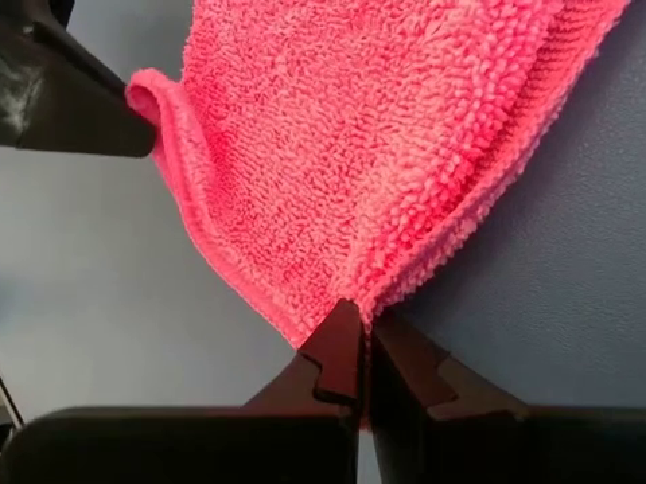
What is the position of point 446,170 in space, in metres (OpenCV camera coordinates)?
(0.027, -0.016, 0.097)

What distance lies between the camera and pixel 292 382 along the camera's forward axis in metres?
0.065

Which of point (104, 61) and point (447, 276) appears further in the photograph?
point (104, 61)

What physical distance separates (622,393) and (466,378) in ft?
0.117

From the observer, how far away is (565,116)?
89 mm

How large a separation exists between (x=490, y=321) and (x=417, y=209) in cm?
2.9

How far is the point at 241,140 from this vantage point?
0.484ft

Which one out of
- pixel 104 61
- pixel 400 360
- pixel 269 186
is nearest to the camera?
pixel 400 360

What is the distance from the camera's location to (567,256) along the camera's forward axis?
0.087 m

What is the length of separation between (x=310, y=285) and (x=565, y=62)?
7.9 cm

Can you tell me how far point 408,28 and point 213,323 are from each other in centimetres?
11.8

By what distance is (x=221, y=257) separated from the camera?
14.6cm

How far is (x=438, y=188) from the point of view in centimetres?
9.8

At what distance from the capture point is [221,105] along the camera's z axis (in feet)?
0.503

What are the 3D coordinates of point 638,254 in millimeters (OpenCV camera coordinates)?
(57, 2, 79)

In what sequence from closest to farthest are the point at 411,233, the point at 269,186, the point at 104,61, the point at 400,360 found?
the point at 400,360 → the point at 411,233 → the point at 269,186 → the point at 104,61

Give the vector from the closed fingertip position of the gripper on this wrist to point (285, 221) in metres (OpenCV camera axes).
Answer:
(-0.020, -0.025, 0.023)

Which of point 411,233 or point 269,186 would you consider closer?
point 411,233

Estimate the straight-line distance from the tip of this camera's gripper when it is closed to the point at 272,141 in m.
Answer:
0.063

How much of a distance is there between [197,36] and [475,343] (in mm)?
138

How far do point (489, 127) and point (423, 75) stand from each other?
22 millimetres

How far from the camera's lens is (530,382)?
0.294 ft

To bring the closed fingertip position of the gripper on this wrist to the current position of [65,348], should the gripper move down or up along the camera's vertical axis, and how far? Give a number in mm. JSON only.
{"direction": "down", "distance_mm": 44}

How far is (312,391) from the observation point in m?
0.062

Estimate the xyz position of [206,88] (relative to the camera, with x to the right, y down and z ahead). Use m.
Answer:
(-0.042, -0.056, 0.157)

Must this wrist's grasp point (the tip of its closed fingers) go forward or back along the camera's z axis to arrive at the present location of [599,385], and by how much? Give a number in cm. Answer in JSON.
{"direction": "back", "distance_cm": 2.7}

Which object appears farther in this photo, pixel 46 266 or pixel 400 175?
pixel 46 266
